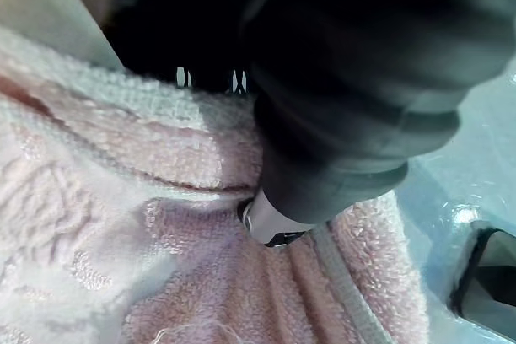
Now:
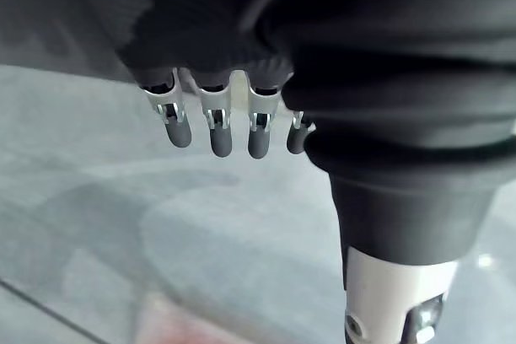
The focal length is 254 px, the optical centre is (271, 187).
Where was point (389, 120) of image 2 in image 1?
on the gripper
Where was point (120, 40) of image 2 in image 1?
on the gripper
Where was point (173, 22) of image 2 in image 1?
on the gripper
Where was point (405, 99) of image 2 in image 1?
on the gripper
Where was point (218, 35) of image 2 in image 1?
on the gripper
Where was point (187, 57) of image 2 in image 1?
on the gripper
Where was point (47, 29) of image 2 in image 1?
out of view
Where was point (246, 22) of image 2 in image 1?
on the gripper
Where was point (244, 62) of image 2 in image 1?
on the gripper
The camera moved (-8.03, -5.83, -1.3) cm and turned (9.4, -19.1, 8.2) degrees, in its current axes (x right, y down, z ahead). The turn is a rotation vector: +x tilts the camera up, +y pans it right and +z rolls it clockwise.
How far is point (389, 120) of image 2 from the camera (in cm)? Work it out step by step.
In image 1: it moves with the camera, so can't triangulate
Depth by eye ≈ 4.9 cm
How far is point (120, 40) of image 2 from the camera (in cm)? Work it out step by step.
In image 1: it moves with the camera, so can't triangulate
Depth by eye ≈ 7.8 cm
